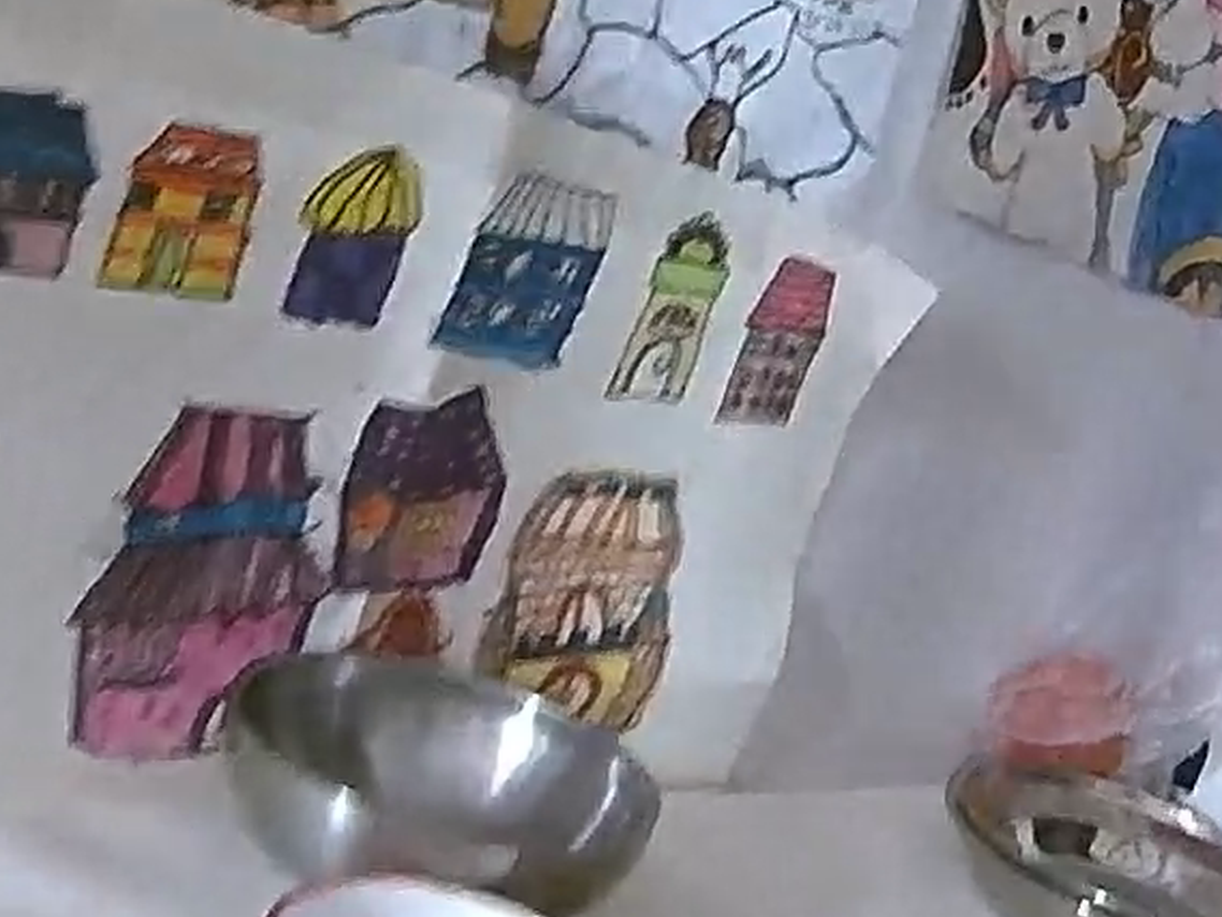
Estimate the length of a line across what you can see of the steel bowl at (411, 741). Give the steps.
Physical size ≈ 12.7 cm
Edges: (223, 750), (658, 814)
Apparent size = sqrt((658 - 223)^2 + (814 - 750)^2) = 440 px
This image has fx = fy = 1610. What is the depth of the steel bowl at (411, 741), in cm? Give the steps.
Depth = focal length * physical size / apparent size = 1610 * 12.7 / 440 = 46.5 cm
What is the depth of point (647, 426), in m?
0.560
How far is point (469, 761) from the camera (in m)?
0.501
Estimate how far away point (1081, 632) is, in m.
0.706
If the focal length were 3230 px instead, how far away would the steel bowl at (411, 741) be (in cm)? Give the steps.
Depth = focal length * physical size / apparent size = 3230 * 12.7 / 440 = 93.2 cm
